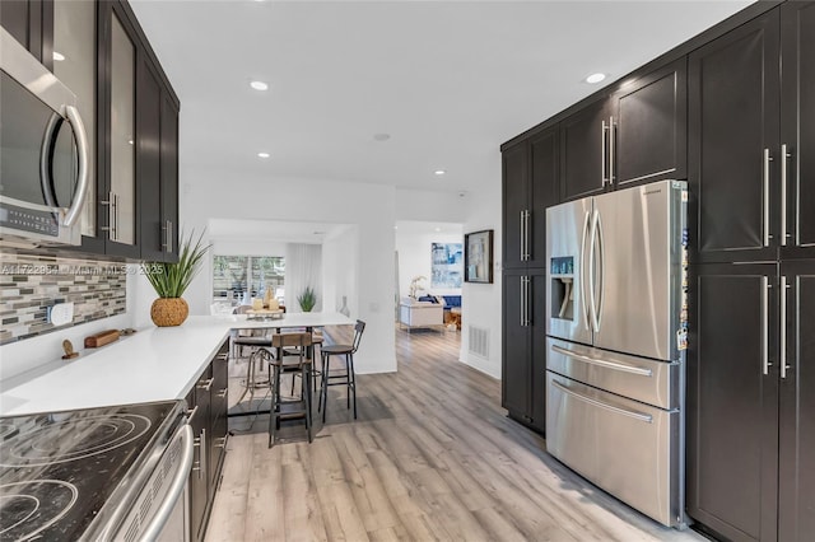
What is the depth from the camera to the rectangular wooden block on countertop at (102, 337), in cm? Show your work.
Edges: (84, 344), (121, 334)
Real span parallel to the image plane ≈ 22.3 cm
Span in pixels = √((121 − 84)² + (344 − 334)²) = 38 px
Focal length ≈ 390 px
Depth = focal length × real span ÷ span in pixels = 390 × 22.3 ÷ 38 = 228.9 cm
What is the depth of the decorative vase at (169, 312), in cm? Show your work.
Edges: (150, 312), (189, 312)
Real span parallel to the image plane ≈ 31.6 cm
Span in pixels = 189 − 150 = 39 px
Depth = focal length × real span ÷ span in pixels = 390 × 31.6 ÷ 39 = 316.0 cm
